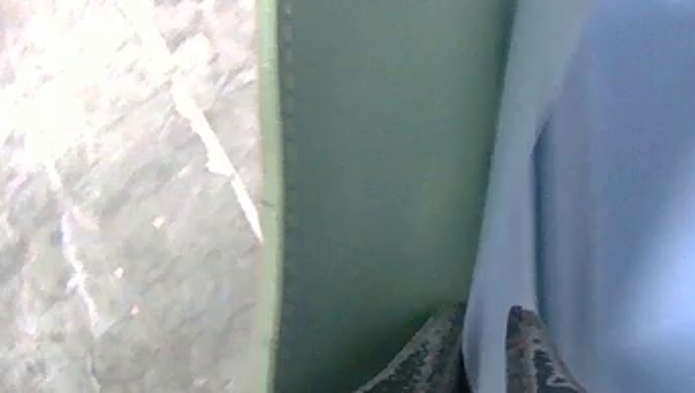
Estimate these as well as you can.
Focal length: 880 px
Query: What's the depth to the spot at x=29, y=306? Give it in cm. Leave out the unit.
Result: 20.8
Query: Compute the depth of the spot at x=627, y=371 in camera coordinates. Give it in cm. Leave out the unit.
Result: 17.1
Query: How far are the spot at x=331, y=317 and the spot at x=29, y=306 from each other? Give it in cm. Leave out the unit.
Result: 10.7
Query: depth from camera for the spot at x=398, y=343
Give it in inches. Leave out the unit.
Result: 5.4
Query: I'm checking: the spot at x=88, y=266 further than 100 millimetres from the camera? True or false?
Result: True
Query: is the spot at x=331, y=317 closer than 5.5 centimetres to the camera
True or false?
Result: False
